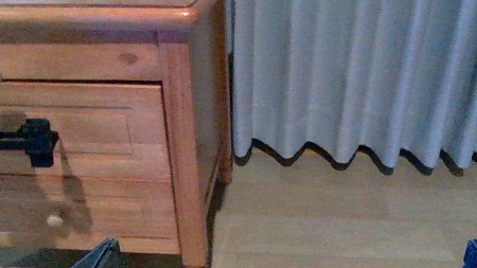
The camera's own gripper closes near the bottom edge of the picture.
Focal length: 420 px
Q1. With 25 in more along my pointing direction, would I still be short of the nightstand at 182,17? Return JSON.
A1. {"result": false}

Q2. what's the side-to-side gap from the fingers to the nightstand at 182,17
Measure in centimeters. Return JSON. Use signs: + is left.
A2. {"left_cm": 9.0}

